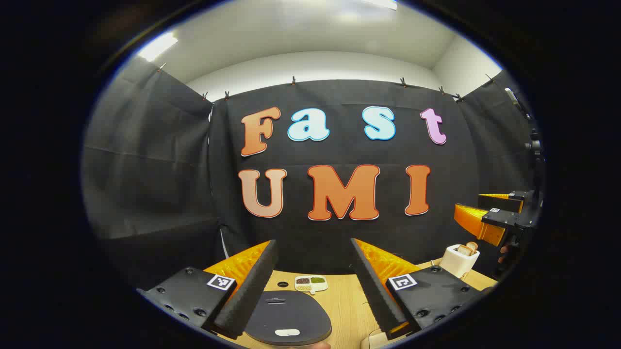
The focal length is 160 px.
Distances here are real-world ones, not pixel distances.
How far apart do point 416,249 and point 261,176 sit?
983 mm

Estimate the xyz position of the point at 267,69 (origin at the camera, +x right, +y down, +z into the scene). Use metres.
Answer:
(-0.370, -1.030, 0.982)

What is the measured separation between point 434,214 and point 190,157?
1438mm

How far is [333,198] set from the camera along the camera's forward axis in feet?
2.401

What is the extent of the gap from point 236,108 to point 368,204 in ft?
3.761

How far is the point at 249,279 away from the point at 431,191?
847 millimetres

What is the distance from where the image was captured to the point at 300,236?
2.522 feet

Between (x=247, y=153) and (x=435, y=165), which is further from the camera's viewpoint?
(x=247, y=153)

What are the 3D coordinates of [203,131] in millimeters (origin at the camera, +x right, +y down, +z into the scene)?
(-784, -373, 896)

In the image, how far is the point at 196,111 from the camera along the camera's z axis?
80.1 centimetres

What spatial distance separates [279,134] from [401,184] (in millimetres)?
733

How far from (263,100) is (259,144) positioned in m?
0.387

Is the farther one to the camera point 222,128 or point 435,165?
point 222,128

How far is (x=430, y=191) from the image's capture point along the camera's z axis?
24.27 inches

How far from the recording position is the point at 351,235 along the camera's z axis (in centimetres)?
70.7

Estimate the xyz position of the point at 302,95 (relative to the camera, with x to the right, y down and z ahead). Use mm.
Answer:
(-56, -590, 868)

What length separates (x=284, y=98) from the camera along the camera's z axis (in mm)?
888

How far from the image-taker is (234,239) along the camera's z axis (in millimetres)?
942

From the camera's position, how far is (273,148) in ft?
2.796

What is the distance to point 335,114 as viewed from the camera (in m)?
0.799

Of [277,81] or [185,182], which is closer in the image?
[185,182]
